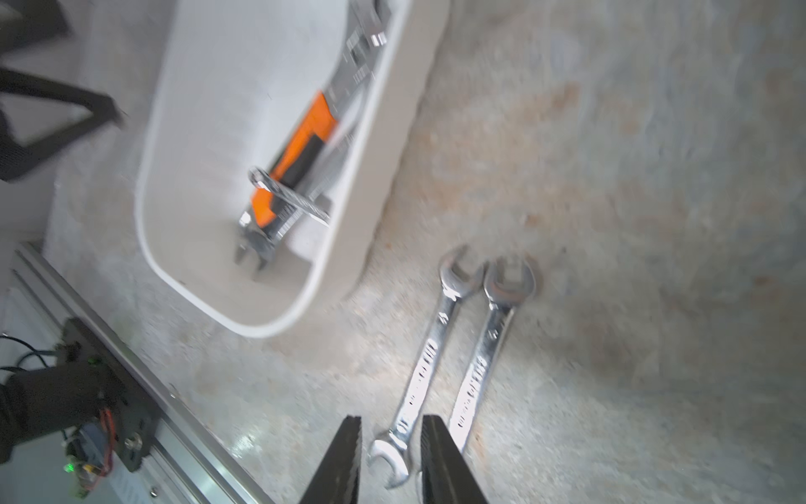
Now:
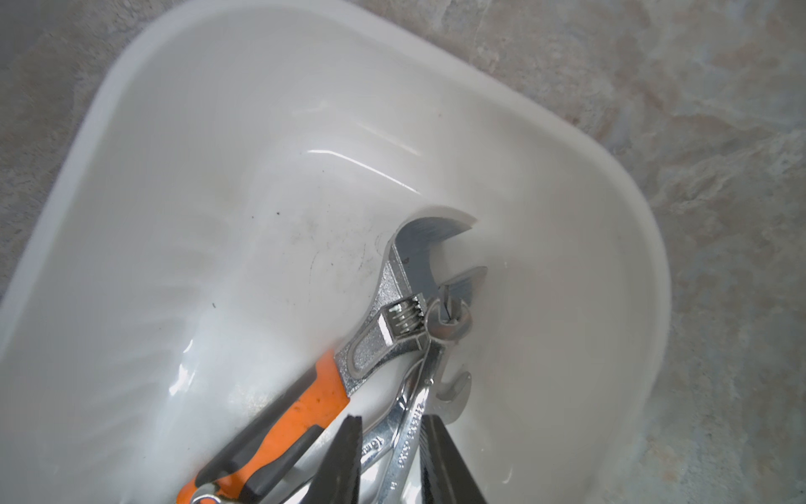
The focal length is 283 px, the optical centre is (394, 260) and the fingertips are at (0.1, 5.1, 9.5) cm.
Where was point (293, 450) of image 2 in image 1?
[304, 155]
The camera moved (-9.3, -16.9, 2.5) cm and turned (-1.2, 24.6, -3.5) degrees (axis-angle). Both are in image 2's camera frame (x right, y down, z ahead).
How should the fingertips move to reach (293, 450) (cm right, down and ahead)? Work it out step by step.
Same point in image 1: (304, 155)
Lens distortion: small
Without the rotation = (304, 155) rotated by (1.2, -24.6, 3.5) degrees = (145, 106)
Shift in y = 106 - 450 = -344 px
Pixels from centre = 106 - 260 = -154 px
Depth = (focal length · move down - pixels from centre · move ahead) / shift = (283 · (-16.9) - (-154) · 2.5) / (-344) = (-4782.7 - (-385)) / (-344) = -4397.7 / (-344) = 12.8 cm
Right of the camera ≈ -4.6 cm
Down from the camera ≈ 8.0 cm
Offset = (right, down, depth) - fingertips = (-4.6, 8.0, 12.8) - (0.1, 5.1, 9.5) = (-4.7, 2.9, 3.3) cm
Between the fingers? no
